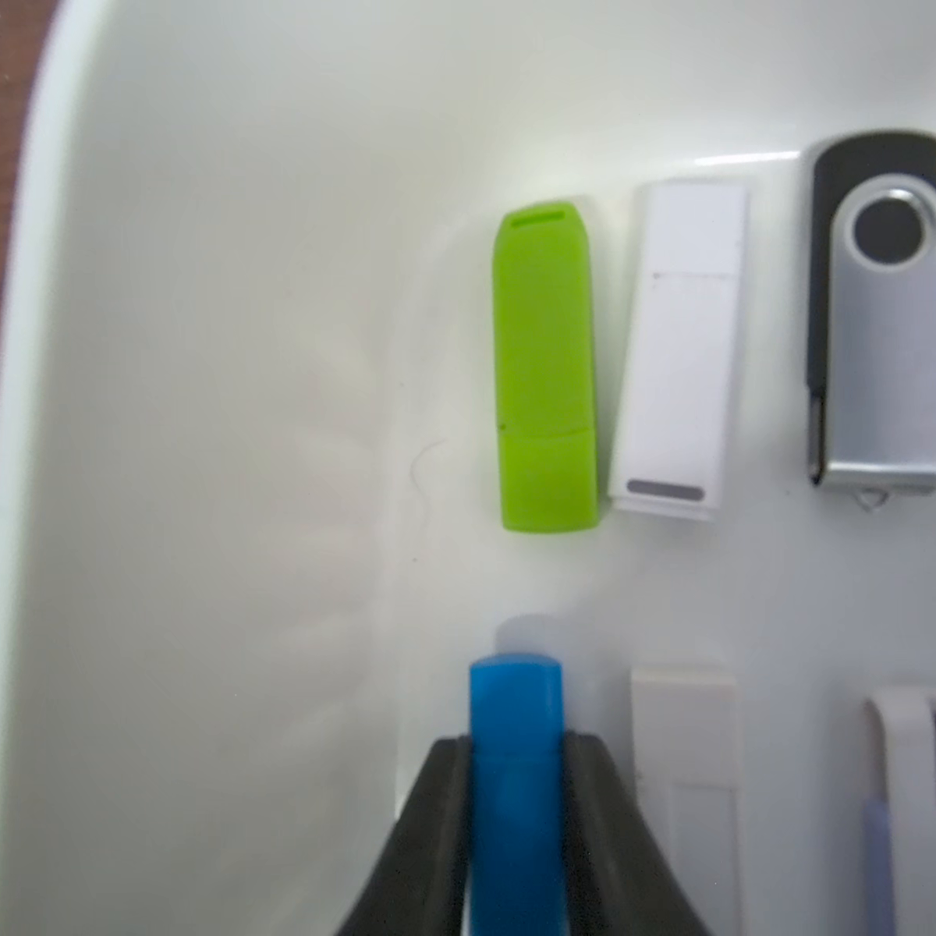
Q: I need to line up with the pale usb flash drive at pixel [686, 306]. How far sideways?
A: Right: 35 millimeters
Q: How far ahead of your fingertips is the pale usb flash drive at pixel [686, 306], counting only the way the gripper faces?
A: About 39 millimeters
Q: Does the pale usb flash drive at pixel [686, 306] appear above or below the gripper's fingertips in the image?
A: Above
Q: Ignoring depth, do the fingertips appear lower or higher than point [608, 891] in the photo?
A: Higher
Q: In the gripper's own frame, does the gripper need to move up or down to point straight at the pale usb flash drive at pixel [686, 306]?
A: Up
